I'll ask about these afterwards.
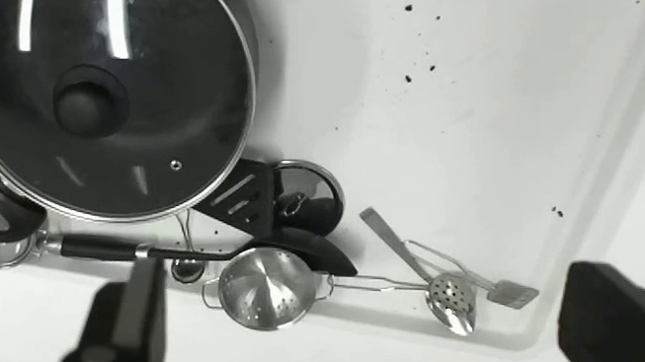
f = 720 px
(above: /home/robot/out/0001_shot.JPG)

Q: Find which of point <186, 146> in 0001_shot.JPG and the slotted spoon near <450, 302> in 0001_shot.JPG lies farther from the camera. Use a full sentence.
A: Depth comparison of point <186, 146> in 0001_shot.JPG and the slotted spoon near <450, 302> in 0001_shot.JPG: the farther is the slotted spoon near <450, 302> in 0001_shot.JPG.
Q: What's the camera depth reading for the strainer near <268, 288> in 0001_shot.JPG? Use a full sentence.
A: The strainer near <268, 288> in 0001_shot.JPG sits 693 mm from the camera.
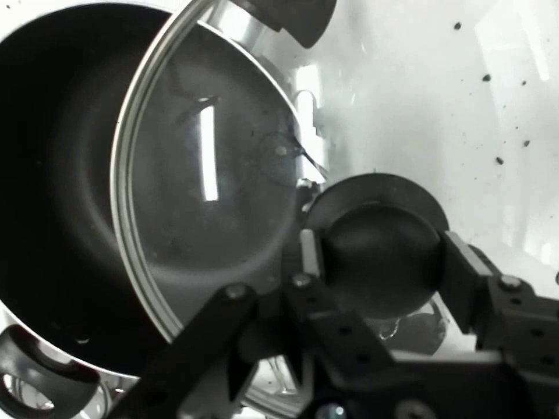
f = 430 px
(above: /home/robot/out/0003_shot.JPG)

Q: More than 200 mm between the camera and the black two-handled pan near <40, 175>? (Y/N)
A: Y.
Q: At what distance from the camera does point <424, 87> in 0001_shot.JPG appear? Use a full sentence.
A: Point <424, 87> in 0001_shot.JPG lies at roughly 670 mm from the camera.
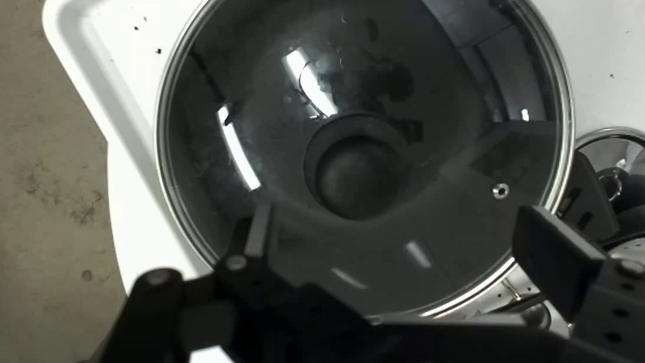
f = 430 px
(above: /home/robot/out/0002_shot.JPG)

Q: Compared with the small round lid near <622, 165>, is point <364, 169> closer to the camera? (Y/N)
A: Y.
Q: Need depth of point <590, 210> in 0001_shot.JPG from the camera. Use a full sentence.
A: Along the camera's viewing axis, point <590, 210> in 0001_shot.JPG is 704 mm out.
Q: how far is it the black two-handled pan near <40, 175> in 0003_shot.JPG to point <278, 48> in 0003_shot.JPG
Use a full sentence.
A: A string stretched from the black two-handled pan near <40, 175> in 0003_shot.JPG to point <278, 48> in 0003_shot.JPG would measure 226 mm.
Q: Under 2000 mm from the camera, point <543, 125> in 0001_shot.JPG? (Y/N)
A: Y.
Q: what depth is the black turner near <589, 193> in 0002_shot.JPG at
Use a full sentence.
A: The estimated depth of the black turner near <589, 193> in 0002_shot.JPG from the camera is 319 mm.
